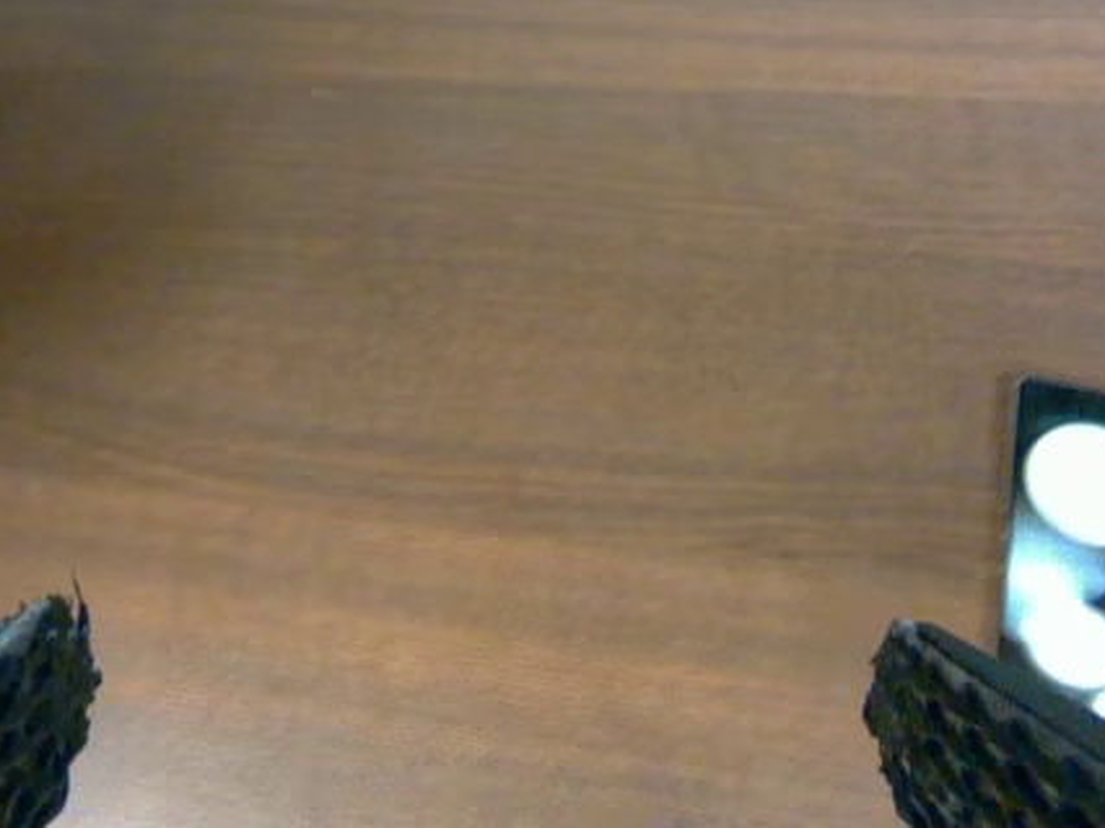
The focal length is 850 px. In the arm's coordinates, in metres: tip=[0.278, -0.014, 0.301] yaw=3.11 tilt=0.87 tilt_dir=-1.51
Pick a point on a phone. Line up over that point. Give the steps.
Phone: pixel (1088, 598)
Spot straight below the gripper: (575, 710)
Offset right in the image ≈ 0.228 m
Offset up in the image ≈ 0.046 m
Image right, in the arm's axes = (cos(yaw), sin(yaw)) = (cos(3.11), sin(3.11)) = (-1.000, 0.032)
Image up, in the arm's axes = (-sin(yaw), cos(yaw)) = (-0.032, -1.000)
Move = offset right × image right + offset up × image up = 0.228 × (-1.000, 0.032) + 0.046 × (-0.032, -1.000) = (-0.229, -0.039) m
New position = tip + move = (0.278, -0.014) + (-0.229, -0.039) = (0.049, -0.053) m
Distance to move = √((-0.229)² + (-0.039)²) = 0.232 m
Already lined up (within 0.02 m)? 0.232 ≥ 0.02, so no
